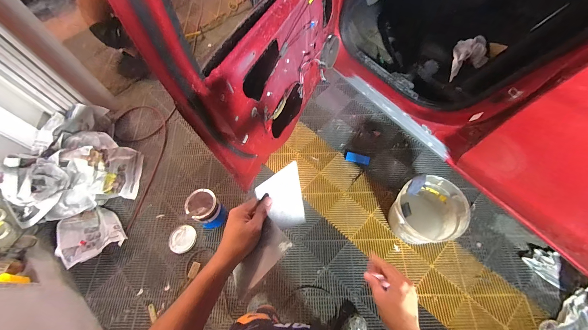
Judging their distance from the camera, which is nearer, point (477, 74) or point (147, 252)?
point (477, 74)

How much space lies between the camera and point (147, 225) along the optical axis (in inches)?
56.33

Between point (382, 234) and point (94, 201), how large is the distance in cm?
156.8

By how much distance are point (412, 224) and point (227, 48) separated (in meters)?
1.30

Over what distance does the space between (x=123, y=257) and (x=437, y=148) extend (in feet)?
5.47

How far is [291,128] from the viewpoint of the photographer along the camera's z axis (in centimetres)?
124.5

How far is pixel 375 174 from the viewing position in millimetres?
1552

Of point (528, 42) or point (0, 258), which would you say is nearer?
point (528, 42)

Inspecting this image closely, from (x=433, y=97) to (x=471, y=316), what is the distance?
1.05 metres

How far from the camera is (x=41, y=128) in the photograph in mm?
1327

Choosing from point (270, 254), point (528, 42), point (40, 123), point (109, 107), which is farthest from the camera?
point (109, 107)

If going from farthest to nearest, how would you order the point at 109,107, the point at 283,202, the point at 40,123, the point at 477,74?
1. the point at 109,107
2. the point at 40,123
3. the point at 477,74
4. the point at 283,202

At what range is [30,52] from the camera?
120.7 centimetres

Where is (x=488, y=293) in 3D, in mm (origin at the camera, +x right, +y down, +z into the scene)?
(935, 619, 1248)

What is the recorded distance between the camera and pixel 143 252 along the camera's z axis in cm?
135.7

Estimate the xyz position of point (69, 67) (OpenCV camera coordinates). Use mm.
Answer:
(-1172, -507, 1358)

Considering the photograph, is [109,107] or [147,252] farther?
[109,107]

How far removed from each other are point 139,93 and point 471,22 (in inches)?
84.76

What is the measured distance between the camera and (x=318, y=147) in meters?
1.68

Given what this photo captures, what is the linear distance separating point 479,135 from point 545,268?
792 millimetres

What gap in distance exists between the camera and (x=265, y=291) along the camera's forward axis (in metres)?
1.30

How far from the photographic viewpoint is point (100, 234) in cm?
134.5

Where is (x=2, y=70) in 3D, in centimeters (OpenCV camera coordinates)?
(-132.2, -42.7, 117.8)
